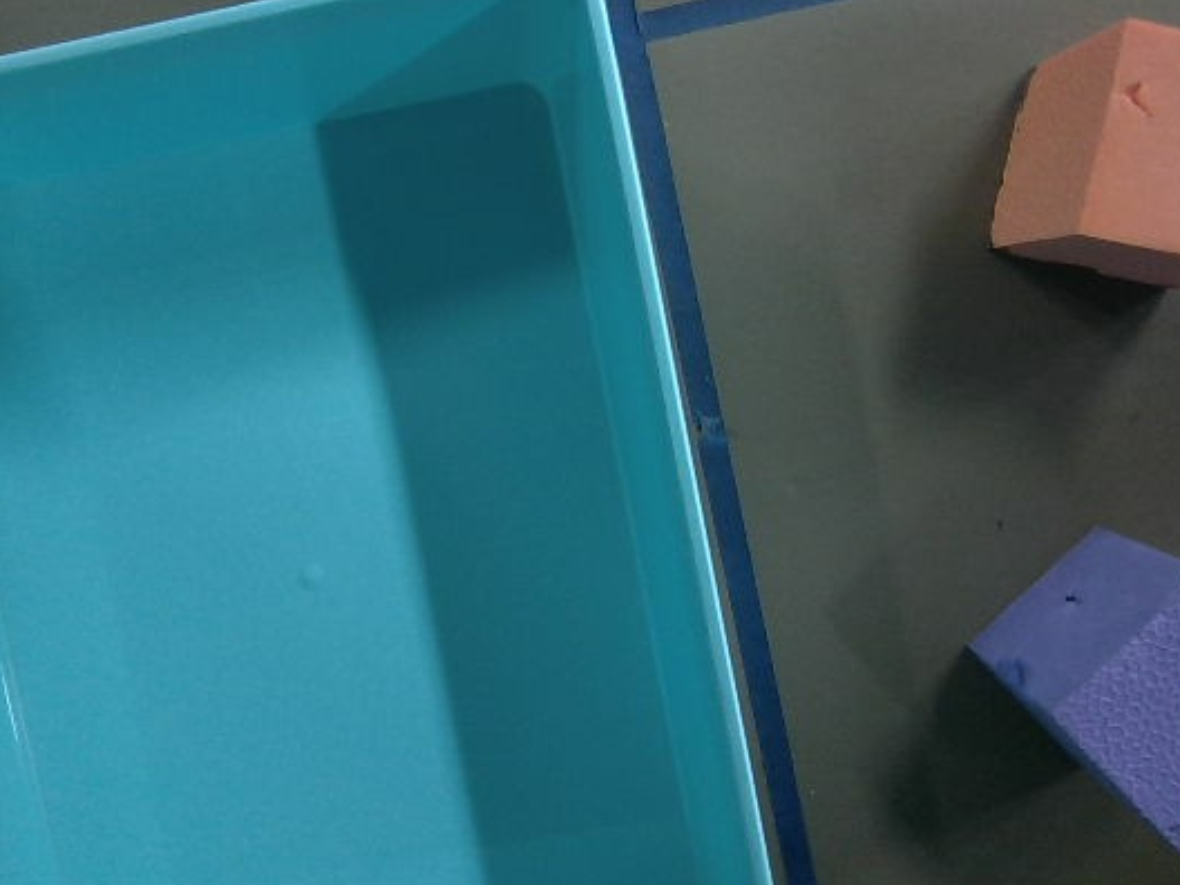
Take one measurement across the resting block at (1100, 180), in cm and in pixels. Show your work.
Physical size ~ 6.9 cm
Opposite edges: (1100, 34), (1100, 271)
Size in the image = 271 - 34 = 237 px
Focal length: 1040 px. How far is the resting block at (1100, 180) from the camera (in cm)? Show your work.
Depth = focal length * physical size / size in the image = 1040 * 6.9 / 237 = 30.3 cm
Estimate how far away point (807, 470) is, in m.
0.343
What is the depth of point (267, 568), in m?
0.349
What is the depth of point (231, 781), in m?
0.354
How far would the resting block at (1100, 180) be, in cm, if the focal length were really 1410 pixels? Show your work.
Depth = focal length * physical size / size in the image = 1410 * 6.9 / 237 = 41.1 cm
